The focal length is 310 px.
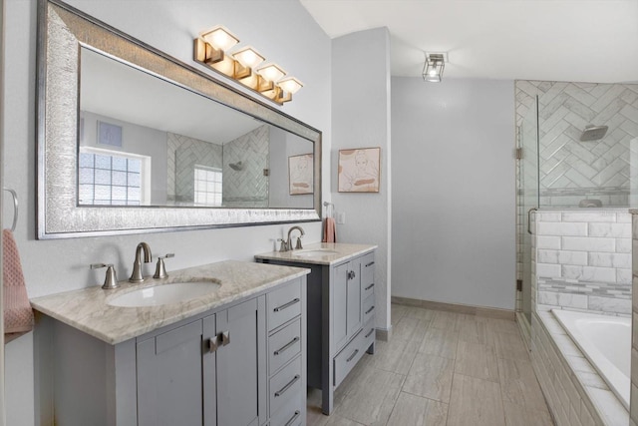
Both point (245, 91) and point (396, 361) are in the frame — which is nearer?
point (245, 91)

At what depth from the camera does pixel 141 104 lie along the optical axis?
4.58ft

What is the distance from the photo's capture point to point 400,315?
11.4ft

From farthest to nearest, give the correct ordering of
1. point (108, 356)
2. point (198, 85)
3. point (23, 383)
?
point (198, 85), point (23, 383), point (108, 356)

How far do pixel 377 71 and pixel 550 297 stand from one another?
238 centimetres

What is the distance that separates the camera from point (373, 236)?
2941mm

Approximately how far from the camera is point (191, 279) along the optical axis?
1409mm

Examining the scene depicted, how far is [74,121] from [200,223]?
0.71 metres

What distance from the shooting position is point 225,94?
72.1 inches

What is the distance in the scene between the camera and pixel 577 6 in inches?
87.4

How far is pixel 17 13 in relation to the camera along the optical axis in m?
1.01

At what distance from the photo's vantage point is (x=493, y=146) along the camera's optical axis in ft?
11.1

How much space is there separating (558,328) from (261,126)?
7.81 feet

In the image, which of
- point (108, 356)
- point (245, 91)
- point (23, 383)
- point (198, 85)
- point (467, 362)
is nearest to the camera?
point (108, 356)

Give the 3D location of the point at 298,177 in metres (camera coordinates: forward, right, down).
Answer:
(2.59, -0.17, -0.30)

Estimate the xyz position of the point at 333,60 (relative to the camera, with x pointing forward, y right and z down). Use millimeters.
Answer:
(3127, 144, -1523)

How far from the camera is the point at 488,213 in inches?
135

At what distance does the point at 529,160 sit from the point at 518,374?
189 cm

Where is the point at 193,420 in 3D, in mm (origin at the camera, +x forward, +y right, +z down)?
(1022, -409, 677)

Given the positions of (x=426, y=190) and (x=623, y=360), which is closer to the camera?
(x=623, y=360)

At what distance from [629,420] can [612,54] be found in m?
3.00

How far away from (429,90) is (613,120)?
5.71 ft

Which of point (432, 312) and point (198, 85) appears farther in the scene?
point (432, 312)
